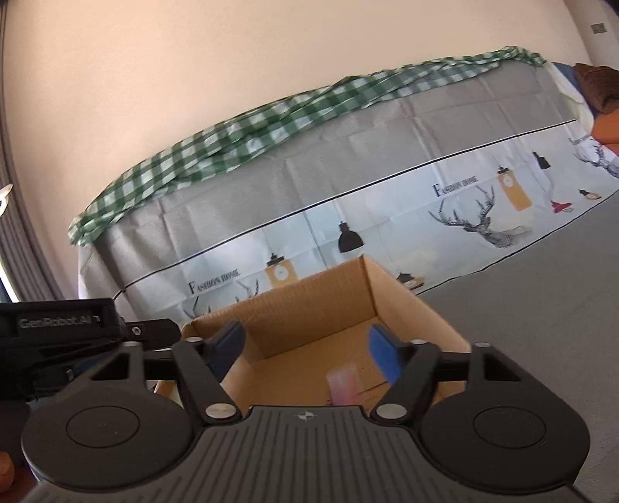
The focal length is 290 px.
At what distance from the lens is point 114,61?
2.112 feet

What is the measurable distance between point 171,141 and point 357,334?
727mm

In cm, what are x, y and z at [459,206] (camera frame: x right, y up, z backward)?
(35.9, 12.5, -60.7)

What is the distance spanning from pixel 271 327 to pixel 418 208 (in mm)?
430

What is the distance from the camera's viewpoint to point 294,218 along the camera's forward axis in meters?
0.64

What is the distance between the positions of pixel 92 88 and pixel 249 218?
2.582 ft

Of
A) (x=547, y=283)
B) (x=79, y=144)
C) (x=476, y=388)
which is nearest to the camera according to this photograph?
(x=476, y=388)

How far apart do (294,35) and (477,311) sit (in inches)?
33.40

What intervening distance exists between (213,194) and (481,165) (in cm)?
66.2

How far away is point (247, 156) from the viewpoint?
61.5 cm

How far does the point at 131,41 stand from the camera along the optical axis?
2.072 feet

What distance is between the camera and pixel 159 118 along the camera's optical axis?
71.4 centimetres

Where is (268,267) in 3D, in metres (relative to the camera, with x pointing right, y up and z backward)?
(-0.084, -0.016, -0.641)

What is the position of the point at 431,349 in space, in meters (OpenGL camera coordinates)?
(0.041, -0.030, -0.086)

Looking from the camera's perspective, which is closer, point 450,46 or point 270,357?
point 270,357

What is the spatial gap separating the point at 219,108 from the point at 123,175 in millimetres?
327

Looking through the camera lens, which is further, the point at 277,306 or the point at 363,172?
the point at 363,172

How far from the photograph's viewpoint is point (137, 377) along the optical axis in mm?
65

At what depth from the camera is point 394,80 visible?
2.003 ft

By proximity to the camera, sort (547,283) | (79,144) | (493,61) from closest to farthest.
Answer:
(547,283) → (493,61) → (79,144)

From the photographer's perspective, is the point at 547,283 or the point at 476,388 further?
the point at 547,283

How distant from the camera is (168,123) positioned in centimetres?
71.9

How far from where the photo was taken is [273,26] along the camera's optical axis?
0.66m
